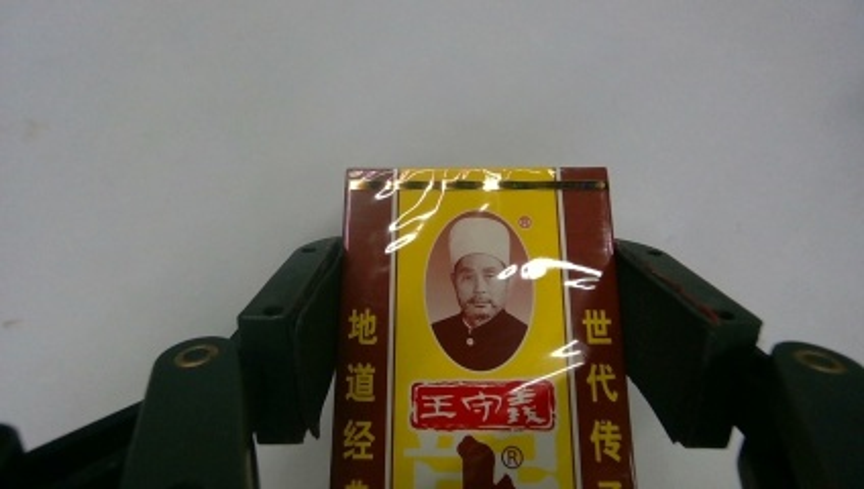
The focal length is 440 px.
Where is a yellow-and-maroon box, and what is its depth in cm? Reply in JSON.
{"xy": [481, 377], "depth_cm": 8.1}
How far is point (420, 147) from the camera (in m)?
0.143
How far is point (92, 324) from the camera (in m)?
0.127
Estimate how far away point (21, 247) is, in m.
0.136
